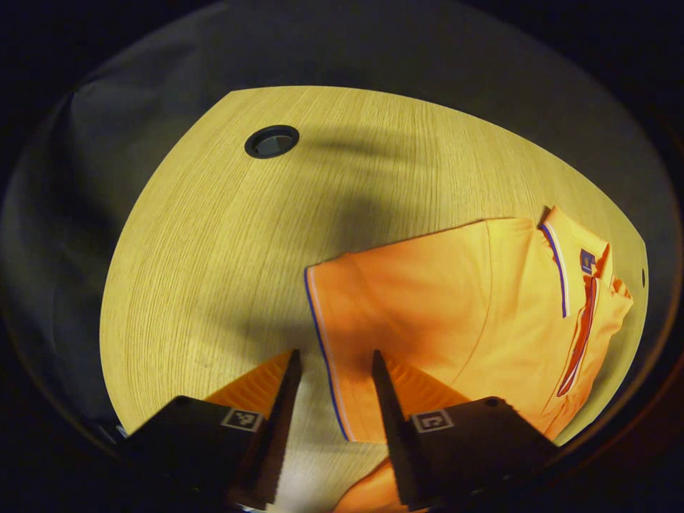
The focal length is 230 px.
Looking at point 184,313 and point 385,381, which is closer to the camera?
point 385,381

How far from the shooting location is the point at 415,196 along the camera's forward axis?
174 millimetres

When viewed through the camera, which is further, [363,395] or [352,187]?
[352,187]

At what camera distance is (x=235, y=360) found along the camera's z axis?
138 mm

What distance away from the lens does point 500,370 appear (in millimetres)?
129

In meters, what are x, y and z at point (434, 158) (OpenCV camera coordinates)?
(0.088, -0.107, 0.187)

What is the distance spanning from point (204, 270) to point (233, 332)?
0.201 ft

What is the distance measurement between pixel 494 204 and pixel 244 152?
0.816 ft

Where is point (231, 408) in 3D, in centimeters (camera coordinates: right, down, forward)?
(-4.3, 6.6, 6.1)

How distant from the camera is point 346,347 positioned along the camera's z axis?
14.3 cm

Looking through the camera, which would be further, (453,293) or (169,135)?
(169,135)

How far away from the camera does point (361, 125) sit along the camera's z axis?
202mm

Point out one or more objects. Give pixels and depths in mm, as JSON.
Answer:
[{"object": "orange polo shirt", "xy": [452, 306], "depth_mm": 149}, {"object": "wooden table", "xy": [224, 249], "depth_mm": 164}]

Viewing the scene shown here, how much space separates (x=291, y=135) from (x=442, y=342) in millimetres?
252

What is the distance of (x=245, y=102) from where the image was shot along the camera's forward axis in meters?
0.23

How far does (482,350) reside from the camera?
135 millimetres

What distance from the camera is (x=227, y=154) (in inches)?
7.71

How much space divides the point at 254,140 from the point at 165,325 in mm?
223
